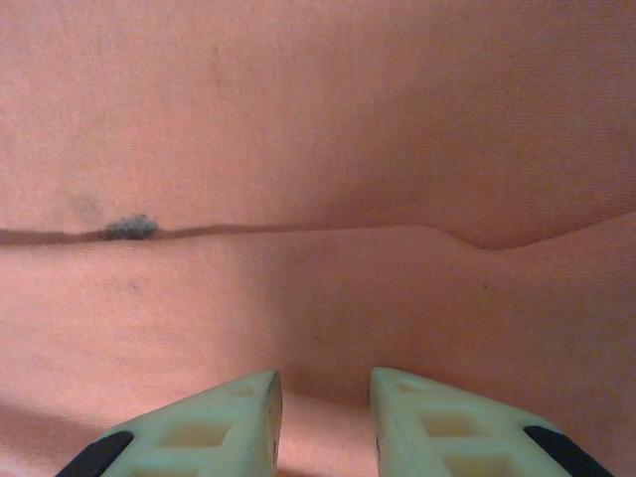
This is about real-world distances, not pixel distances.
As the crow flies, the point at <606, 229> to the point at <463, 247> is 2.7 centimetres.
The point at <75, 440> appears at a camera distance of 12.7 centimetres.
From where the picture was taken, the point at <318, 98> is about 8.5 centimetres away.
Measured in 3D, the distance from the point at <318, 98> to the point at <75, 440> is 13.4 centimetres.
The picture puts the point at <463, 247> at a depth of 8.3 centimetres.
